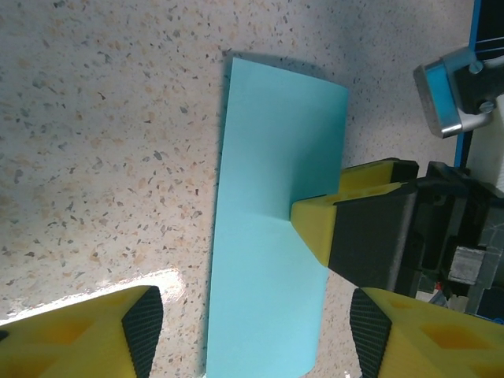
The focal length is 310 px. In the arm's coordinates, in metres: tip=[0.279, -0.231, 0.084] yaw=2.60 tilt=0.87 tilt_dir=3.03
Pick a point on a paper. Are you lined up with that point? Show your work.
Paper: at (284, 131)
Where the gripper would land if lowered vertically: (141, 245)
Offset right in the image ~ 0.091 m
Offset up in the image ~ 0.055 m
Image right, in the arm's axes = (cos(yaw), sin(yaw)) = (cos(2.60), sin(2.60)) = (-0.857, 0.516)
Image up, in the arm's axes = (-sin(yaw), cos(yaw)) = (-0.516, -0.857)
Move = offset right * image right + offset up * image up = 0.091 * (-0.857, 0.516) + 0.055 * (-0.516, -0.857) = (-0.106, 0.000) m
New position = tip + move = (0.279, -0.231) + (-0.106, 0.000) = (0.173, -0.231) m
Length of the move = sqrt((-0.106)**2 + 0.000**2) = 0.106 m
Lined up (within 0.02 m)? 0.106 >= 0.02, so no
